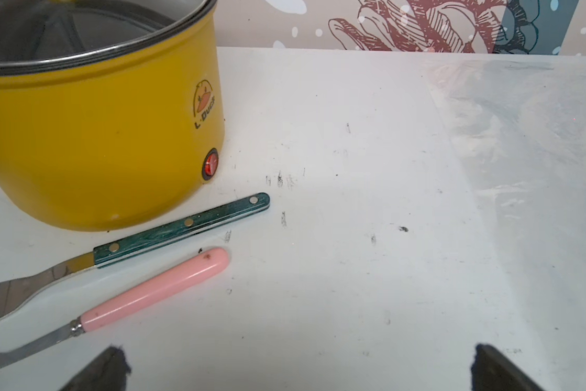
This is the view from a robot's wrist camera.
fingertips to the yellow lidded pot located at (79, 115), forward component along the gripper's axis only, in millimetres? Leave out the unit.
102
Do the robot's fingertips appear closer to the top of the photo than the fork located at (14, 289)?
No
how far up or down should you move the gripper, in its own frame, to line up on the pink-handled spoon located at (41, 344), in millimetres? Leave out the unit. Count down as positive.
+78
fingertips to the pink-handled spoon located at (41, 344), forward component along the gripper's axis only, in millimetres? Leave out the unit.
64
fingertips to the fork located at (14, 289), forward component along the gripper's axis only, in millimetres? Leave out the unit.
92
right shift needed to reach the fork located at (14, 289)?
No
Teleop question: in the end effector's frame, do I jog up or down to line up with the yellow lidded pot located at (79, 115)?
up
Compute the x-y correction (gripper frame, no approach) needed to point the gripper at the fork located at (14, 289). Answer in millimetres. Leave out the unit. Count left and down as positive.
[+167, +69]
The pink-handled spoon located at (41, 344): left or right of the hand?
left
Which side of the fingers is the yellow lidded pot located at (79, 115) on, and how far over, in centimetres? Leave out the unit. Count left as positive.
+10.6
